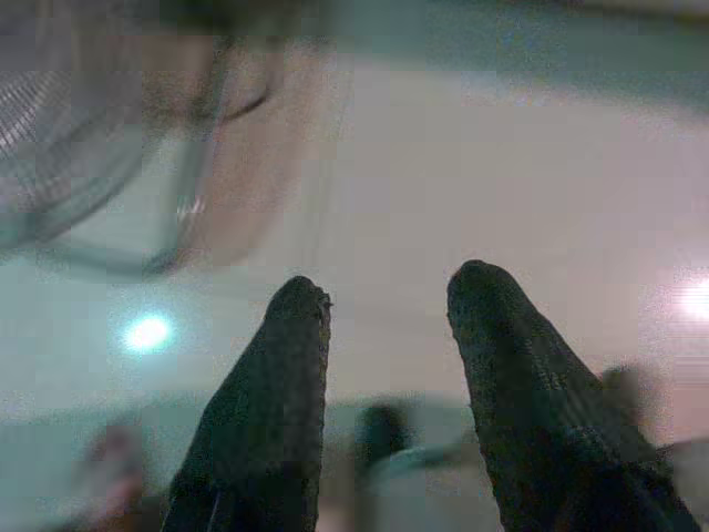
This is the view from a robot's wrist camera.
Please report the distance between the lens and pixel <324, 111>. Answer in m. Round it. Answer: Estimated at 0.63 m.
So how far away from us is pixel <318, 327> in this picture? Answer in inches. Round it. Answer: It's about 3 in away.
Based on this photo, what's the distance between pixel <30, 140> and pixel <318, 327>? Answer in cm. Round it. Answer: Roughly 43 cm in a straight line.
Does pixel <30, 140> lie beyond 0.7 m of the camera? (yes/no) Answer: No.
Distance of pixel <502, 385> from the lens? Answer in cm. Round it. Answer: 7 cm.
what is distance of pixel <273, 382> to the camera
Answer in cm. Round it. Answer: 7 cm from the camera.
